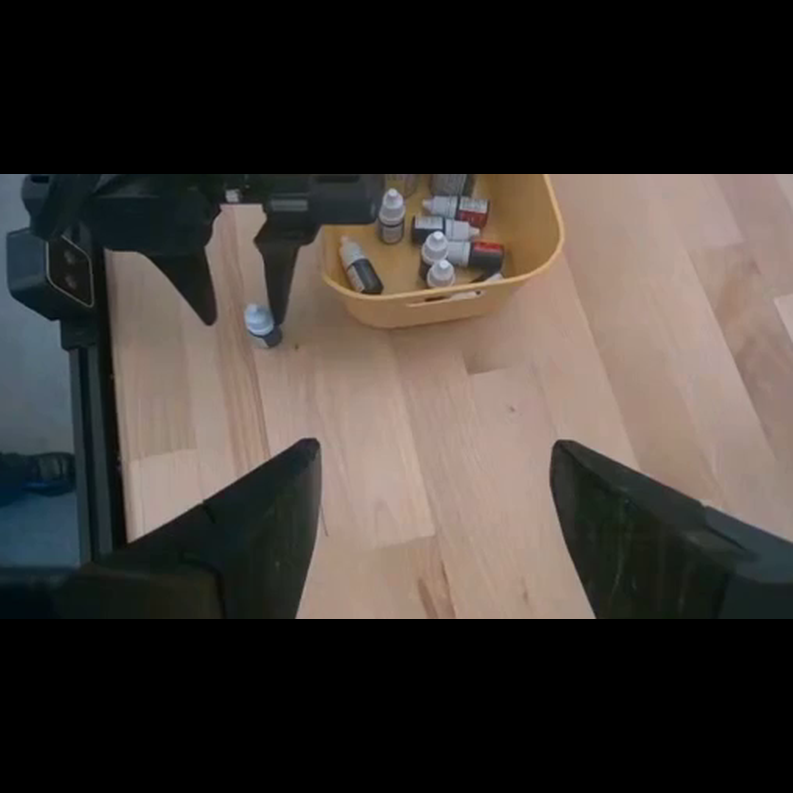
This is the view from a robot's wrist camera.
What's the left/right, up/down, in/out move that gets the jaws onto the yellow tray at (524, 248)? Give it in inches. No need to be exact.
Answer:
Right: 3 in, then up: 1 in, then forward: 10 in
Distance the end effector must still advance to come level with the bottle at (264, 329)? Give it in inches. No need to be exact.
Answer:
9 in
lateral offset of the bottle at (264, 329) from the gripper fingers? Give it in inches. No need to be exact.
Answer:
Left: 4 in
